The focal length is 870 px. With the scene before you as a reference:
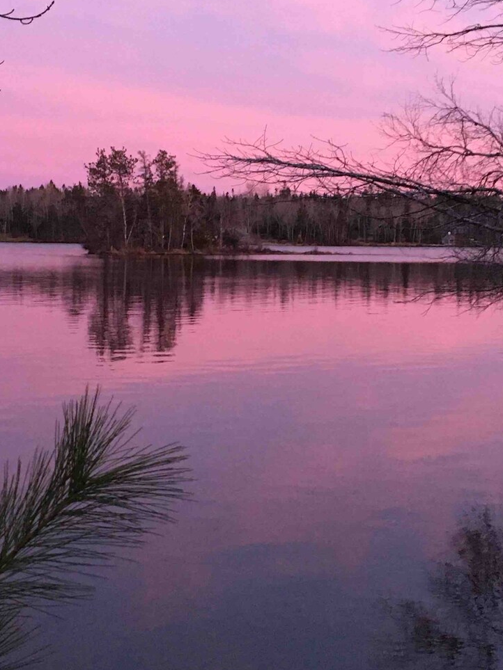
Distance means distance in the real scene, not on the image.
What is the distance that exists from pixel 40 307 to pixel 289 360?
48.8ft

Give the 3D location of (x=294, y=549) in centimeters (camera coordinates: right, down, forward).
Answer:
(46, 233, 943)

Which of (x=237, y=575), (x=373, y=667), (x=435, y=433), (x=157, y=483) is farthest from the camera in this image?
(x=435, y=433)

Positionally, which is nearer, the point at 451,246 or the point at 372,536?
the point at 451,246

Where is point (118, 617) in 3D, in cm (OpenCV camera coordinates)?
(-120, 253, 777)

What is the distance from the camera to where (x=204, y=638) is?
7407mm

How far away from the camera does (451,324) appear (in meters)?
34.2

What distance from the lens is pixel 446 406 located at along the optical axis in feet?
57.8

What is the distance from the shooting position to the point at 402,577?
8.79 metres

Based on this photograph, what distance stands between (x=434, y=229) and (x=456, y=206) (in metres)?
0.29

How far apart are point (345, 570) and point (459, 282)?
3.15 m

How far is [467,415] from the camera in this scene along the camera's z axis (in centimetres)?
1684

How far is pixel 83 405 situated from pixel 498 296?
6.58 m

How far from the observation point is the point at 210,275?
5998 centimetres

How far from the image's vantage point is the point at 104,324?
2935 centimetres

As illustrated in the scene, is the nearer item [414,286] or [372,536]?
[372,536]

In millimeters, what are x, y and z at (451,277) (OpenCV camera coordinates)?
(12605, -3645, 54827)

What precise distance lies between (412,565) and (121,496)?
7730mm

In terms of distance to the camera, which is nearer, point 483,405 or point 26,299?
point 483,405

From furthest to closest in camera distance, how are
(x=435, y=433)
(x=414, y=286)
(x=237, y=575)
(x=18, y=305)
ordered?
(x=414, y=286) > (x=18, y=305) > (x=435, y=433) > (x=237, y=575)

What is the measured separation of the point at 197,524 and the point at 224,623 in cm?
262

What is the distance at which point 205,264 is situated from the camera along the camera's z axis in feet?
250

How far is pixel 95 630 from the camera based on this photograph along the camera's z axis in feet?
24.7
